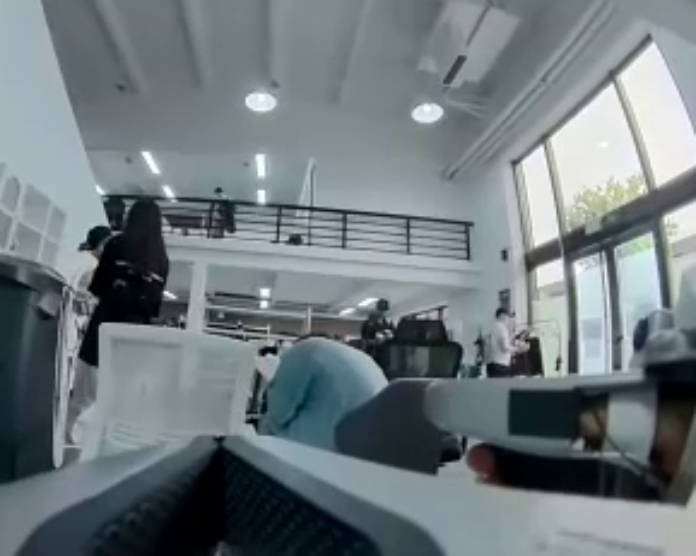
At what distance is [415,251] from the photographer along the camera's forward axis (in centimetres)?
670.6

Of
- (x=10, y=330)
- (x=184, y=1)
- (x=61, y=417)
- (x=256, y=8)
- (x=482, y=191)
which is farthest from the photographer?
(x=482, y=191)

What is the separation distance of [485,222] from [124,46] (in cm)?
690.1

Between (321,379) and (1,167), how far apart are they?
2443 millimetres

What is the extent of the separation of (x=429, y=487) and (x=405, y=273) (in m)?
6.480

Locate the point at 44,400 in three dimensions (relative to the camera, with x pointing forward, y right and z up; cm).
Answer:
(89.8, -97.0, -45.0)

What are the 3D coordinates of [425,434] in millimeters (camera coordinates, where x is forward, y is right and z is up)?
(1199, 267, -501)

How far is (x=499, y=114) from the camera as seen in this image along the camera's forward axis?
5379mm

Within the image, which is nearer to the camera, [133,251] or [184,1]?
[133,251]

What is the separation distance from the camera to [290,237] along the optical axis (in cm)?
643.2

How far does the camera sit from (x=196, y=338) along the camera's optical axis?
0.871 meters

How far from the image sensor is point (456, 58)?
436.2cm

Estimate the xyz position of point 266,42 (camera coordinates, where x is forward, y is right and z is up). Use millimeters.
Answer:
(5211, -1096, 3886)

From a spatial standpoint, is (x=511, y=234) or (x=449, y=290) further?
(x=449, y=290)

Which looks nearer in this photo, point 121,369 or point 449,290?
point 121,369

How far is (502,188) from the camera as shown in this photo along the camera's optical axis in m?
6.132

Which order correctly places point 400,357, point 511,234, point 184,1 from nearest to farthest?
point 400,357, point 184,1, point 511,234

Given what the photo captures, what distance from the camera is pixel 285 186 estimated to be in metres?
7.245

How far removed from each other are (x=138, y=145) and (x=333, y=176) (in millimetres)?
3751

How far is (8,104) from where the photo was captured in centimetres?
170.3

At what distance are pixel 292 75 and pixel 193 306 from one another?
14.403ft

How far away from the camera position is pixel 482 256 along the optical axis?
6567 mm

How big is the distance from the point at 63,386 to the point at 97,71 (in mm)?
6566
